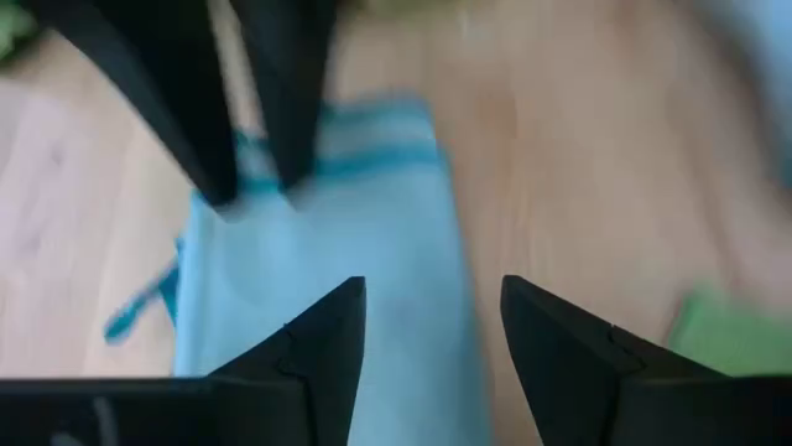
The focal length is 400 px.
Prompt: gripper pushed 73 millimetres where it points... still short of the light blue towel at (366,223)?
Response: No

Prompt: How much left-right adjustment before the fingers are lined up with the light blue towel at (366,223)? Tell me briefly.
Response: 22 millimetres left, approximately.

